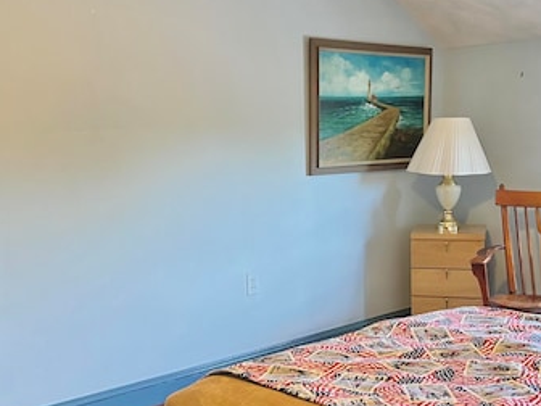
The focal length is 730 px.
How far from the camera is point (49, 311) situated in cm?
316

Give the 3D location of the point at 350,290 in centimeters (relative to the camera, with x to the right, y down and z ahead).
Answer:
(47, 52, 430)

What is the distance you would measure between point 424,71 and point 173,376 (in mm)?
2423

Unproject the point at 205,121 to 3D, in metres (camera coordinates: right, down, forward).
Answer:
(-0.32, -0.40, 3.58)

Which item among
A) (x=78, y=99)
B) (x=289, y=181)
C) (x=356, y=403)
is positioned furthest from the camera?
(x=289, y=181)

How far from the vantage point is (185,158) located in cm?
352

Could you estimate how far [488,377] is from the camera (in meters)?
1.93

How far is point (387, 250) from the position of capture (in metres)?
4.49

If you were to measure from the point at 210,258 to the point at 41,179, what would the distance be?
36.8 inches

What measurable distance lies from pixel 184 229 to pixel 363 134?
1305 millimetres

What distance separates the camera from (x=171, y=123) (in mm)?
3463

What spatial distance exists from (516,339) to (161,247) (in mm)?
1796

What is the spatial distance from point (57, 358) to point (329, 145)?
1833mm

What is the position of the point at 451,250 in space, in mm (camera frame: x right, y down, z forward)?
(1045, 274, 4150)

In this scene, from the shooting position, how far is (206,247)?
3.63 meters

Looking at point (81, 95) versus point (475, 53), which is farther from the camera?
point (475, 53)

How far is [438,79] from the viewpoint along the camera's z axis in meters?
4.70

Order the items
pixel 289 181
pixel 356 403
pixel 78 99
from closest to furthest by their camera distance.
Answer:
pixel 356 403
pixel 78 99
pixel 289 181

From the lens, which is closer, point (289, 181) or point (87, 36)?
point (87, 36)

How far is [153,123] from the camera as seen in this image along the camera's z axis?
3.40 m

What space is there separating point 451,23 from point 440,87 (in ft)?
1.55

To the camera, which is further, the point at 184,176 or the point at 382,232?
the point at 382,232

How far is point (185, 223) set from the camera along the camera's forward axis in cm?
354
